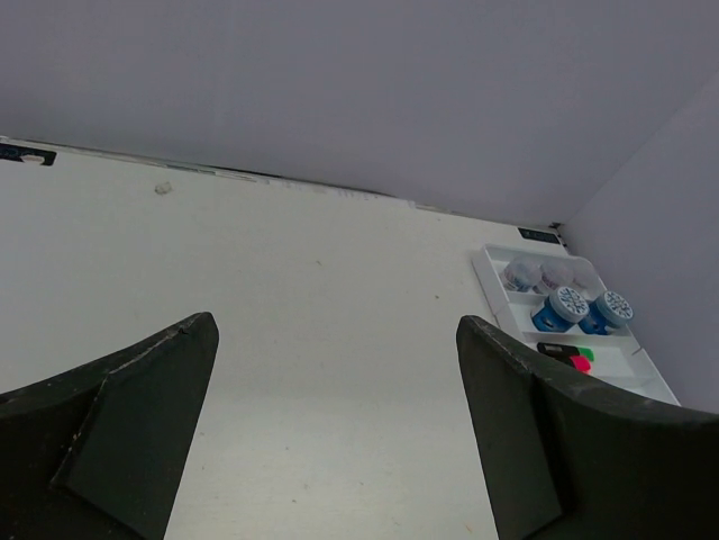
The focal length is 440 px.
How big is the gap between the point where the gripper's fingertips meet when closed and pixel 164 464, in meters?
0.065

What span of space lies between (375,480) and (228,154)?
0.568 metres

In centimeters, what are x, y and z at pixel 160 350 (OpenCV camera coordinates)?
(-4.7, 1.9, 10.8)

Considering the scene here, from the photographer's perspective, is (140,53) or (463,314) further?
(463,314)

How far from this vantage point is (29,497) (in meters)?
0.067

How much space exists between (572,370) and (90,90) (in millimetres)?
748

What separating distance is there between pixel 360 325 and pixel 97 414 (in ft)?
1.867

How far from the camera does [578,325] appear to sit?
81.3cm

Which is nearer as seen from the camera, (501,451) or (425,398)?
(501,451)

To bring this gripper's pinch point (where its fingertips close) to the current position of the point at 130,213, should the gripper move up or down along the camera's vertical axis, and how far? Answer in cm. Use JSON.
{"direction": "up", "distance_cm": 10.5}

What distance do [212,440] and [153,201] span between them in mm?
371

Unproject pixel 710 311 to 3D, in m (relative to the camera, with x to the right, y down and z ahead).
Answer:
(0.622, 0.064, 0.754)

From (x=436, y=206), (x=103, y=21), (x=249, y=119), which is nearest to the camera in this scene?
(x=103, y=21)

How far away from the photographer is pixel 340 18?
0.620 metres

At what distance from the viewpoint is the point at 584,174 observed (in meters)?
0.938

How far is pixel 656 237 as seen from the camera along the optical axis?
2.793 feet

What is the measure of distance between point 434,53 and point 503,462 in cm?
70.1

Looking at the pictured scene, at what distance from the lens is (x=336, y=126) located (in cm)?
75.5

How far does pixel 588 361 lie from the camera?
71.1 centimetres

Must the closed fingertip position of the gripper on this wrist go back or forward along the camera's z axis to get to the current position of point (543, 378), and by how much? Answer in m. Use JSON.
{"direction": "back", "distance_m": 0.062}

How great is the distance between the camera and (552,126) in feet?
2.714

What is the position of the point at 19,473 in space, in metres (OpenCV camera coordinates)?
(-0.048, 0.029, 0.063)

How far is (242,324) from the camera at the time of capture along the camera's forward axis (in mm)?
580

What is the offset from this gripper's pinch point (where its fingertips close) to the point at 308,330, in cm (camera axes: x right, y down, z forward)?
(-5.3, 6.0, 45.9)

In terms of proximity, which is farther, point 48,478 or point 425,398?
point 425,398

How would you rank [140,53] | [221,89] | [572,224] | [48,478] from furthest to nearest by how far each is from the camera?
1. [572,224]
2. [221,89]
3. [140,53]
4. [48,478]

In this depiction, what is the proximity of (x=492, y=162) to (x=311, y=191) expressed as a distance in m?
0.366
